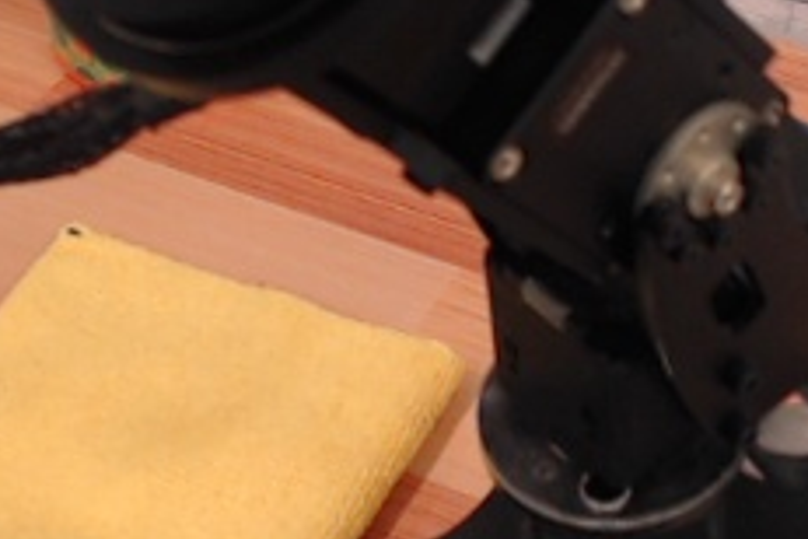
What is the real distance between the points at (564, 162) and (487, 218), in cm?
6.1
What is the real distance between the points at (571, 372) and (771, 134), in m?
0.052
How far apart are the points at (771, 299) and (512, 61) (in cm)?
6.4
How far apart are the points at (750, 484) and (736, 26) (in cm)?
12.4
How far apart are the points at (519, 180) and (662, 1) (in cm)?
2.5
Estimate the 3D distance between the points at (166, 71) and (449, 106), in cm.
4.3
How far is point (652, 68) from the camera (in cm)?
23.6
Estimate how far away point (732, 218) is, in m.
0.255
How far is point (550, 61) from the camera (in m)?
0.225
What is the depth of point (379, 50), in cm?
21.2
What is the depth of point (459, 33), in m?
0.219
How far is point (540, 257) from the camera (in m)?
0.282
